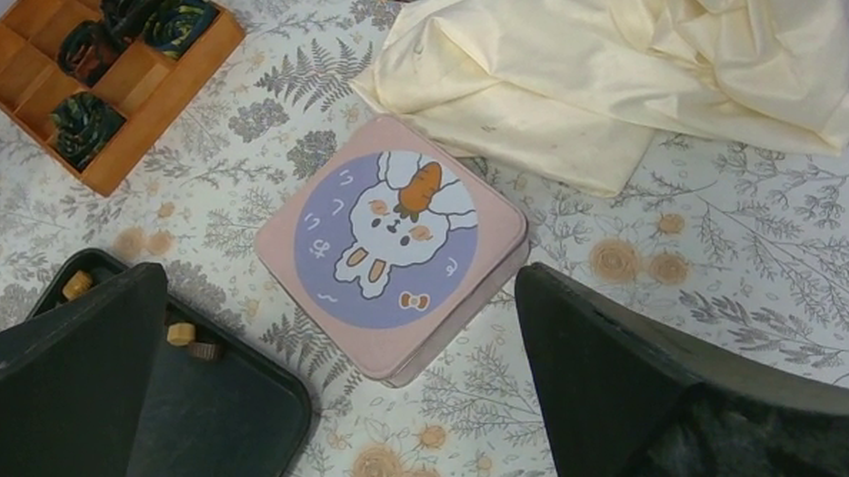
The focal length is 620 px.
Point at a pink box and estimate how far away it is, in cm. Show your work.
Pixel: (390, 247)
Opposite edges: (318, 323), (467, 169)
Span in pixels = √((467 − 318)² + (323 − 169)²) = 214 px
Physical span ≈ 18.2 cm
Depth = focal length × physical span ÷ span in pixels = 620 × 18.2 ÷ 214 = 52.7 cm
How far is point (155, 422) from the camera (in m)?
0.592
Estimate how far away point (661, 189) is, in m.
0.530
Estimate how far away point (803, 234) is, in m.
0.481
